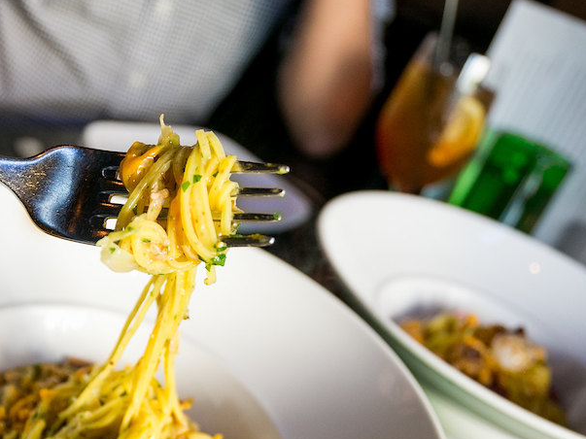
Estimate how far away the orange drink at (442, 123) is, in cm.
71.0
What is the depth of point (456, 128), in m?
0.708
